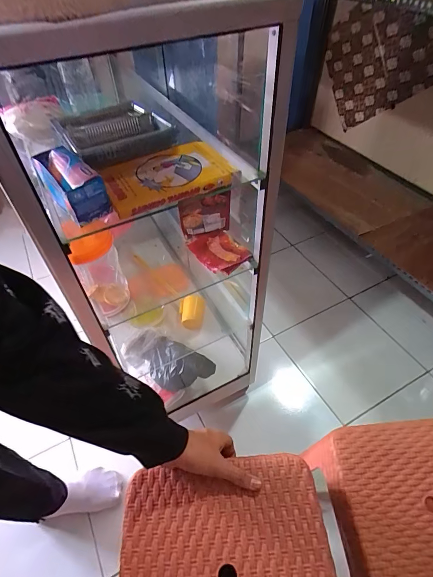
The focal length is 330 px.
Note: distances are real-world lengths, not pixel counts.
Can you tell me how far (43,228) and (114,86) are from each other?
1078mm

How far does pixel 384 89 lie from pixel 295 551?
1892 mm

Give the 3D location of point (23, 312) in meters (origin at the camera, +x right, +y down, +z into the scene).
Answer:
(-0.196, 0.025, 0.339)

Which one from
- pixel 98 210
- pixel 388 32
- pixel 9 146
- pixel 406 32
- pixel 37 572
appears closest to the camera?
pixel 9 146

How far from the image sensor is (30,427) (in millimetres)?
957

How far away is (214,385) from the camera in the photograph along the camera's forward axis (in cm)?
102.8

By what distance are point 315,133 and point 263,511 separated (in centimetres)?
222.4

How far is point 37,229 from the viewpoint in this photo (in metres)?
0.434

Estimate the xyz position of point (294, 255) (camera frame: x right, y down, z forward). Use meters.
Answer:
(0.400, -0.169, 1.708)

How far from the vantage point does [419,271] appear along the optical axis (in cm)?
132.9

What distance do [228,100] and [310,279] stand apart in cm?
88.5

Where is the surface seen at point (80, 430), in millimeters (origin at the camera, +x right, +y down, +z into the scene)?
(-161, 168, 394)

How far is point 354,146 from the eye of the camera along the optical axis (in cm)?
196.0

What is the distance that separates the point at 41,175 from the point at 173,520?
0.534 m

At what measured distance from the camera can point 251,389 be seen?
3.919 feet

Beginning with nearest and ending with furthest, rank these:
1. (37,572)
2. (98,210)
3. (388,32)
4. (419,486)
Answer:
1. (98,210)
2. (419,486)
3. (37,572)
4. (388,32)

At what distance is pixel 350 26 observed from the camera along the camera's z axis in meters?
1.686

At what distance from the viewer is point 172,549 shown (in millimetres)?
444

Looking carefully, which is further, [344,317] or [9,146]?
[344,317]

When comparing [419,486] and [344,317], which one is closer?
[419,486]

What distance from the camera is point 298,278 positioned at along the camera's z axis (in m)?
1.674

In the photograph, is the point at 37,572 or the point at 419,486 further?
the point at 37,572

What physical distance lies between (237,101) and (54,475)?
4.484ft
